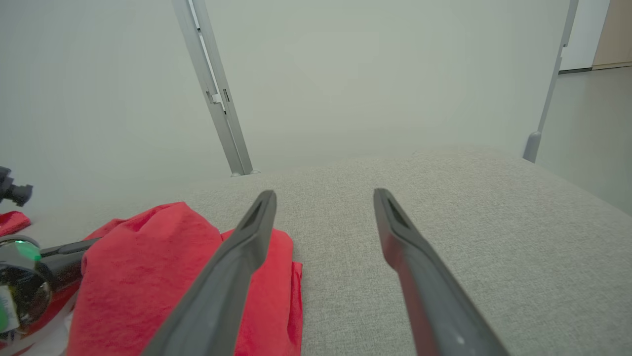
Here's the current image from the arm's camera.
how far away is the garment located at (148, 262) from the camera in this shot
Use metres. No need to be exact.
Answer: 0.19 m
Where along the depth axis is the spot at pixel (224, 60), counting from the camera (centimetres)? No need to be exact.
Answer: 66 cm
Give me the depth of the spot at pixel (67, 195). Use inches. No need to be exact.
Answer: 33 in
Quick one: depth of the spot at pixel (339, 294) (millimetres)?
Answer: 228 mm
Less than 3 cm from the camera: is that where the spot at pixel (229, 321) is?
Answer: No
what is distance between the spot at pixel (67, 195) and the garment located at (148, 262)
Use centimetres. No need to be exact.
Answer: 99 cm
